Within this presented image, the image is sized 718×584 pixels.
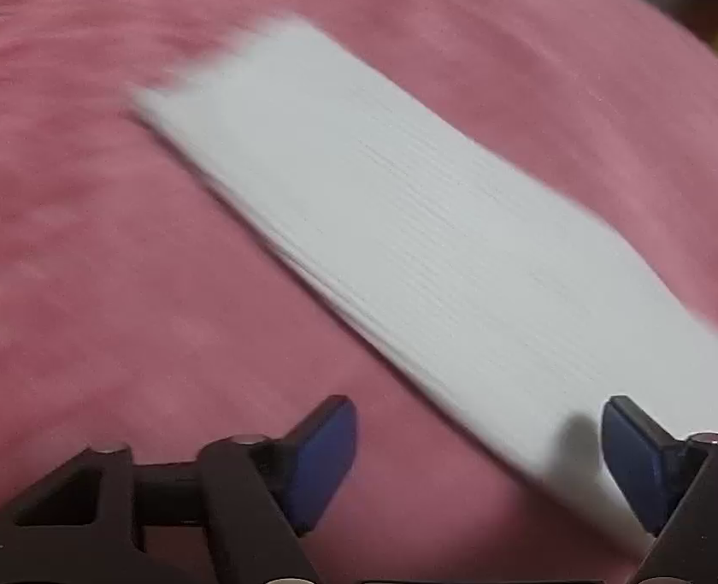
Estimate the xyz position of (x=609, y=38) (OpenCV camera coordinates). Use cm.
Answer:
(12.5, -13.1, 29.4)

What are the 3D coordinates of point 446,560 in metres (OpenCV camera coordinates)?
(0.020, 0.067, 0.149)

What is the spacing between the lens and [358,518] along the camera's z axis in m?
0.151

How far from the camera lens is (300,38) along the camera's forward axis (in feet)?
0.799

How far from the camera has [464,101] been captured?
0.791 ft

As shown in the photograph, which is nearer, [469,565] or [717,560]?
[717,560]

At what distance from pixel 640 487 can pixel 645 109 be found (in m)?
0.211

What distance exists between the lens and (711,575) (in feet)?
0.197

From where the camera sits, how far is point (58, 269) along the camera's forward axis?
167 mm

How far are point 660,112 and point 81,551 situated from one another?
288 mm

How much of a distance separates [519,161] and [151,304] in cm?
14.0

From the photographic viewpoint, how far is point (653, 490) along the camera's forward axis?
0.104 metres

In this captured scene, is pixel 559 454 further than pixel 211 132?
No

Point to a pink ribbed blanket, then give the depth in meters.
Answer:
[2,203], 0.174 meters

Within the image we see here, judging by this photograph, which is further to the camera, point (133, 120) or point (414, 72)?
point (414, 72)

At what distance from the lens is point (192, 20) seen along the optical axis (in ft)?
0.781

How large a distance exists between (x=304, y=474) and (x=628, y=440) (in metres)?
0.064

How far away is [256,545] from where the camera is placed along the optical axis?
0.077 metres
